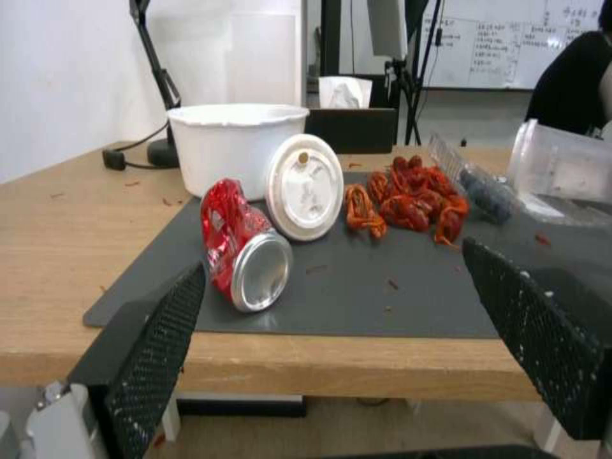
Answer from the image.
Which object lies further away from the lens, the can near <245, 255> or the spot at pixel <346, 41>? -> the spot at pixel <346, 41>
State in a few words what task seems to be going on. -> Clearing up table waste
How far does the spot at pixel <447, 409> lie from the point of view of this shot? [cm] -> 117.9 cm
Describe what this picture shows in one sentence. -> Between two black textured gripper fingers, a wooden table with a dark grey mat holds a crushed red can, a white round lid, a white tub, a pile of reddish-orange crayfish-like scraps and clear plastic containers.
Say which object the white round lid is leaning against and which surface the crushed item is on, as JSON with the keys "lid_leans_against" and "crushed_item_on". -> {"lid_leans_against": "white tub", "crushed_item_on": "dark grey mat"}
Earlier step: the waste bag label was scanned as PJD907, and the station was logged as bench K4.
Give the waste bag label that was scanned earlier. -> PJD907
